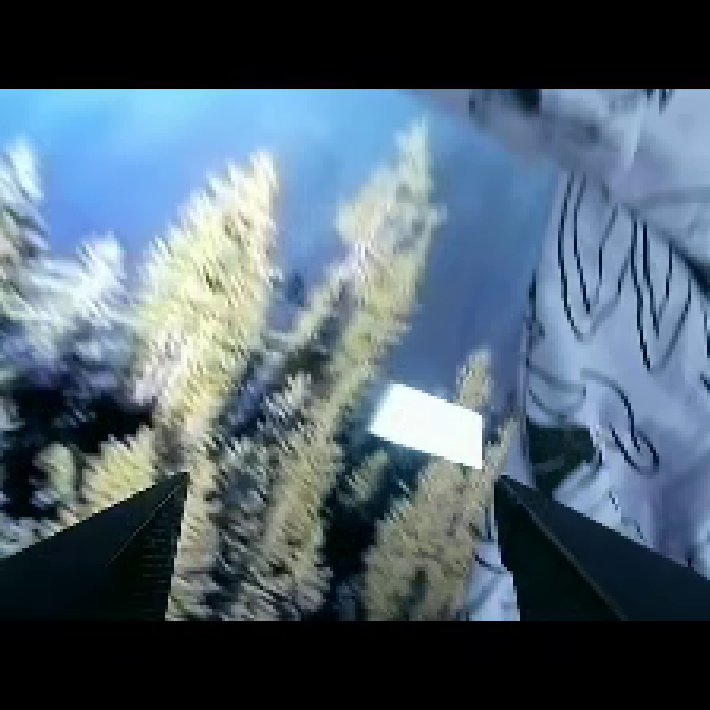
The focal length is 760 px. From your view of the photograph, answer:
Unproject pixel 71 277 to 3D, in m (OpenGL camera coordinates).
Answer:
(-0.090, 0.031, -0.263)

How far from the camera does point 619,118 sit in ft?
1.11

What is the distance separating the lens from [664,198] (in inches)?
14.34

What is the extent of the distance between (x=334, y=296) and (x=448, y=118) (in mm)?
84

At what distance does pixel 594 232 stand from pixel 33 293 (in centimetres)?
24.7

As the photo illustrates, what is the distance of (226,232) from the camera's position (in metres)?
0.28

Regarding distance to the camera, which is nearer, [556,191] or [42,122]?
[42,122]

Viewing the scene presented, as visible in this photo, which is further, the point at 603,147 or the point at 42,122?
the point at 603,147

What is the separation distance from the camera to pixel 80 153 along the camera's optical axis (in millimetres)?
252

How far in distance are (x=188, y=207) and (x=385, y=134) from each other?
0.270 ft

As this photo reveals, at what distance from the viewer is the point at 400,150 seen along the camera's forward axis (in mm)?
300

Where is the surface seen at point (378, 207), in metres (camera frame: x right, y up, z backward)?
(0.019, 0.064, -0.305)

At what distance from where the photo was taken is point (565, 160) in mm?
334

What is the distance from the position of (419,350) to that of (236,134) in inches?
4.85

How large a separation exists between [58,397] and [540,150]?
22.1 cm

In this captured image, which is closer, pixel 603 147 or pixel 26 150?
pixel 26 150

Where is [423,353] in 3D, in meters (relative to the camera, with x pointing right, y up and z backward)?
(0.041, 0.006, -0.338)

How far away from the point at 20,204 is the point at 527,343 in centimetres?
22.8

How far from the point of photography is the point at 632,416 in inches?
15.94

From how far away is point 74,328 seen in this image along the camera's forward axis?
26.9 centimetres

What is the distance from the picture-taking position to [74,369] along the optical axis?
0.27 metres
